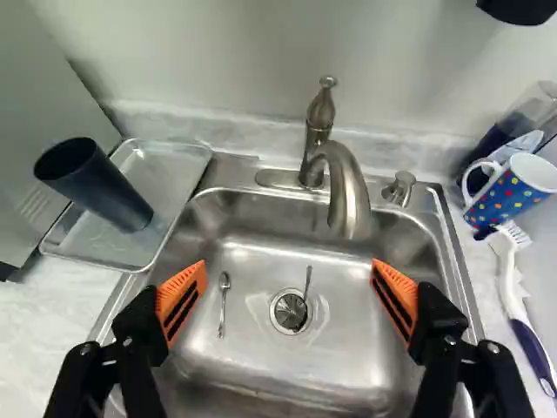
nearer the camera? the dotted blue mug near (509,196) or the sink near (278,357) dotted blue mug
closer to camera: the white-and-blue brush near (513,288) or the faucet near (348,200)? faucet
From where this photo was taken, how far away is the drain near (289,312) (cm)? 54.4
Say the depth of the metal tray near (175,174). Answer in cm. 50.0
Please tell me the depth of the spot at pixel (367,31) as seen from the camera. Answer in cm. 32.9
